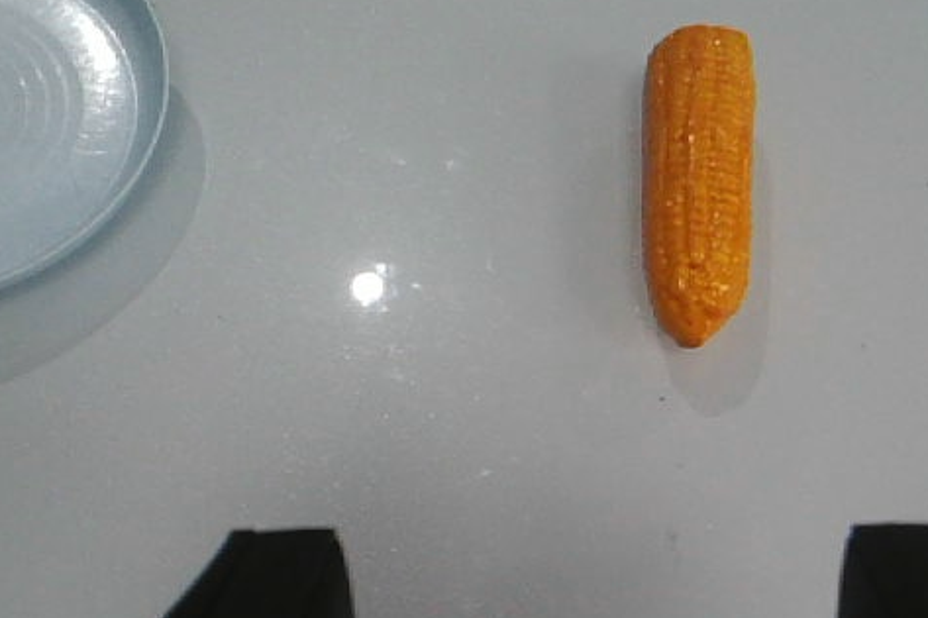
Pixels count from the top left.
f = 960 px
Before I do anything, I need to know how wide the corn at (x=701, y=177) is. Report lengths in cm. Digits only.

4.0

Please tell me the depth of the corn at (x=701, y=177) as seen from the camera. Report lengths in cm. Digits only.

34.8

